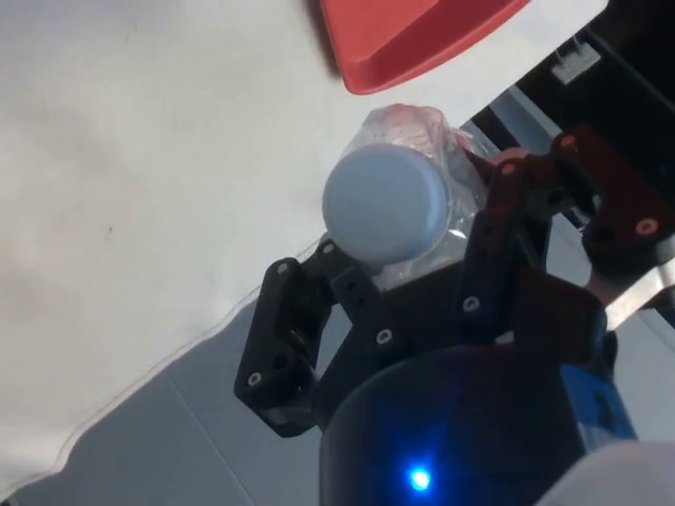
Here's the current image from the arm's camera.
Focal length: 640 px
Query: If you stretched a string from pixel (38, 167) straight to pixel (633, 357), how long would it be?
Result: 97.6 centimeters
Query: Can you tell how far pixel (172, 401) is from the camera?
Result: 119.4 centimeters
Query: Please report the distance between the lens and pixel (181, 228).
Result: 45.6 centimeters
